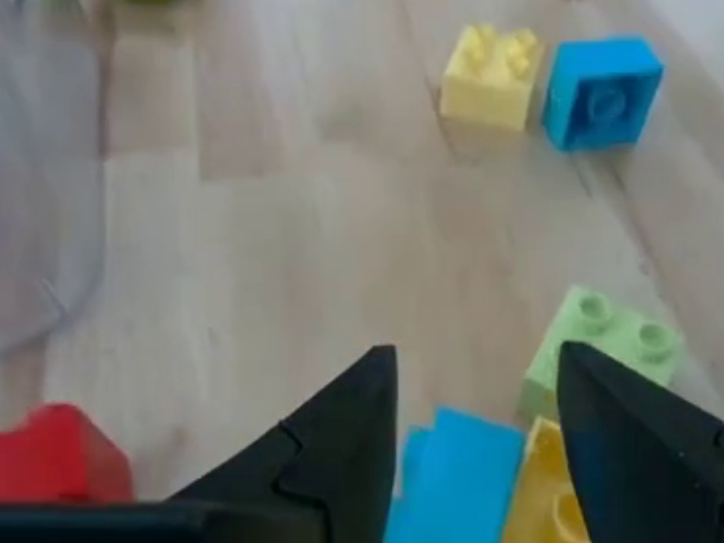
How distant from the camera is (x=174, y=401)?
0.173 metres

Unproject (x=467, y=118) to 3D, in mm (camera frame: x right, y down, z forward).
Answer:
(40, -57, 232)

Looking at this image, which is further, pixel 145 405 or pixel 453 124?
pixel 453 124

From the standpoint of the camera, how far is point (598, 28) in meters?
0.264

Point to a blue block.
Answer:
(449,501)

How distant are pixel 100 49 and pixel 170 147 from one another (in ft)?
0.231

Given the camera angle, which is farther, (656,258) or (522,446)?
(656,258)

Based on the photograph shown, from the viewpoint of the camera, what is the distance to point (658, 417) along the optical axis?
73 mm

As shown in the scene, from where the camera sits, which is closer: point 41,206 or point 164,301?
point 164,301

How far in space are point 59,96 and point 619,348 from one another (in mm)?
220

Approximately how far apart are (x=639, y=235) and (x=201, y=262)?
13.9cm

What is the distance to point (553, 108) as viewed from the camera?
218 millimetres

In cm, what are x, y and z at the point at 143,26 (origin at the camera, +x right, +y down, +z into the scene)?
(-9.2, -10.4, 27.4)

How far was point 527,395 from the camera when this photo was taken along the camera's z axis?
158mm

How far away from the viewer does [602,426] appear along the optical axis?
82mm

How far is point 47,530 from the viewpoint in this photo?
3.7cm

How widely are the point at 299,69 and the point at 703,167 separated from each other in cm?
15.8

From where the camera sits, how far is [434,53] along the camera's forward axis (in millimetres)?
257

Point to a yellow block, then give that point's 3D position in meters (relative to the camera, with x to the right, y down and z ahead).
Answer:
(547, 524), at (0.038, 0.052, 0.128)
